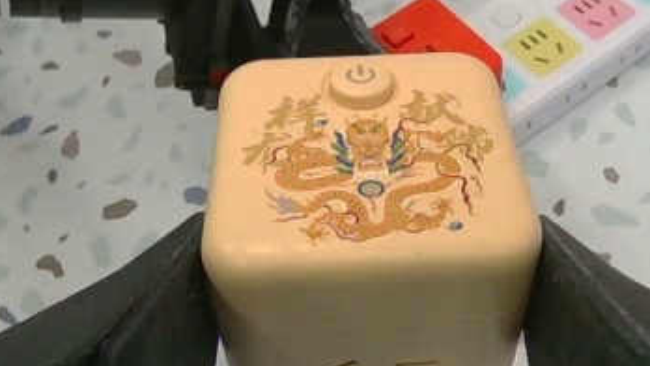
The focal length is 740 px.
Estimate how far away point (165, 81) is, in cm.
47.2
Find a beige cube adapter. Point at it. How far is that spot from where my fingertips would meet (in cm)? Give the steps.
Where the fingertips would meet: at (373, 232), depth ≈ 14.9 cm
Beige cube adapter: at (372, 245), depth ≈ 11.5 cm
Ahead = object depth - fingertip depth = 11.5 - 14.9 = -3.4 cm
Right of the fingertips ≈ 0.0 cm
Down from the fingertips ≈ -0.2 cm
Distance = sqrt(ahead^2 + right^2 + down^2) = sqrt((-3.4)^2 + 0.0^2 + (-0.2)^2) = 3.4 cm
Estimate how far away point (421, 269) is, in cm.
11.5
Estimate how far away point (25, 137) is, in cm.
45.9
